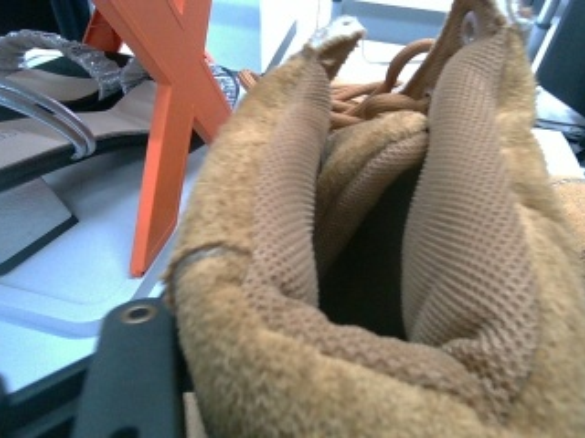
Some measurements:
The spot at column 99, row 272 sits 201 millimeters from the camera.
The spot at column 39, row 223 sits 205 millimeters from the camera.
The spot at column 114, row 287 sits 195 millimeters from the camera.
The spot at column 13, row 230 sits 195 millimeters from the camera.
